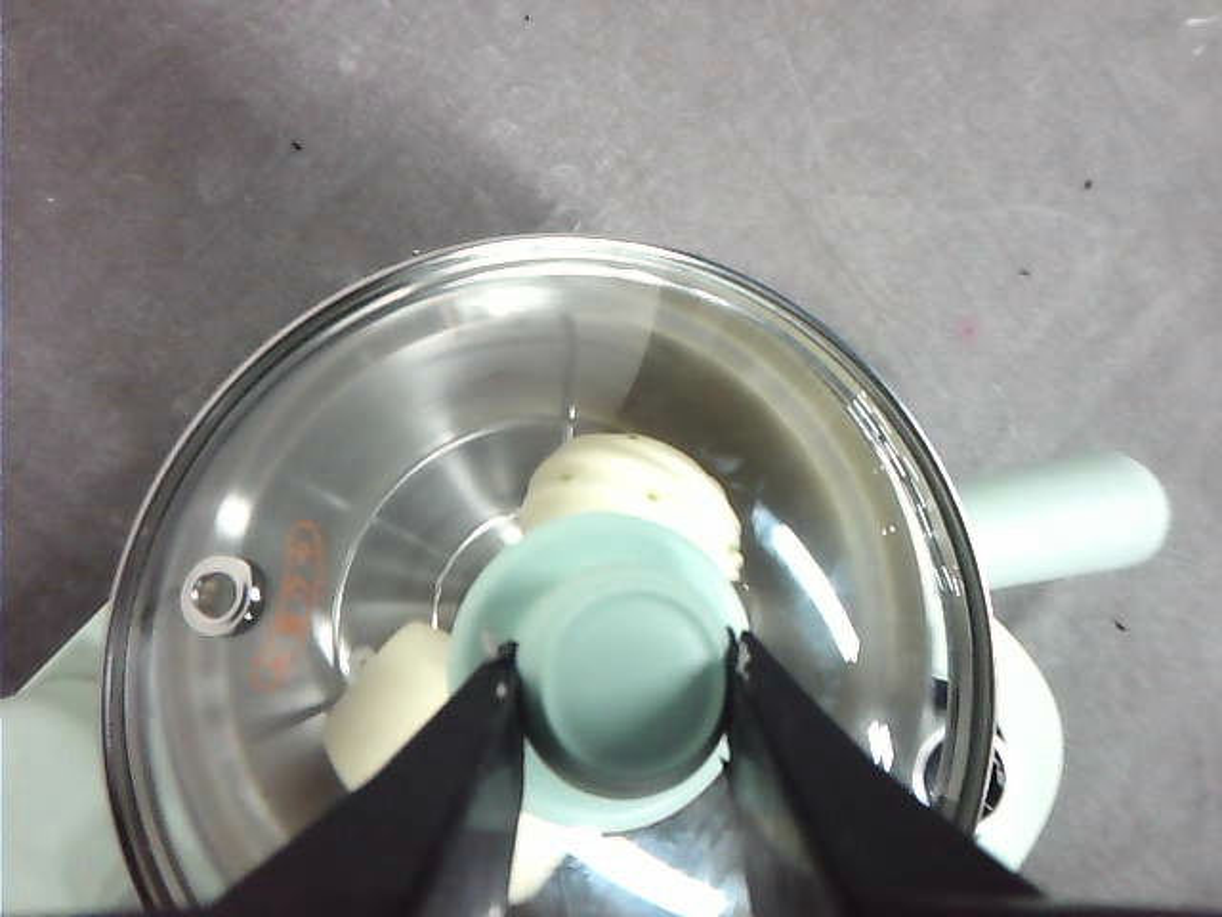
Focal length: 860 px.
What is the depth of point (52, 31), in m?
0.315
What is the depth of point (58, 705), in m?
0.214
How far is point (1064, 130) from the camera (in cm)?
37.4
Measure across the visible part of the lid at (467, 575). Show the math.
Actual span: about 15.5 cm
Endpoints: (119, 575), (976, 575)
Span in the image = 976 - 119 = 857 px
